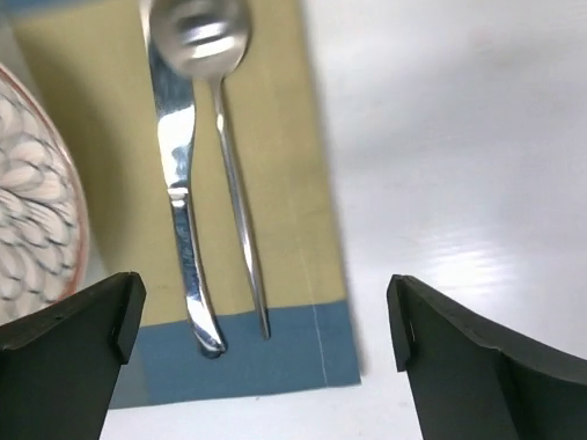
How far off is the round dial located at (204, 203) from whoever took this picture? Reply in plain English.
I can't answer that: there isn't a round dial in the photo.

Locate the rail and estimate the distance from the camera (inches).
This photo doesn't show any rail.

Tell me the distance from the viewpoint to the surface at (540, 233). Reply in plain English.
The z-distance from the camera to the surface at (540, 233) is 10.2 inches.

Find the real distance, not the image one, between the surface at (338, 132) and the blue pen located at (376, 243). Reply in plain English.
This photo doesn't show any blue pen.

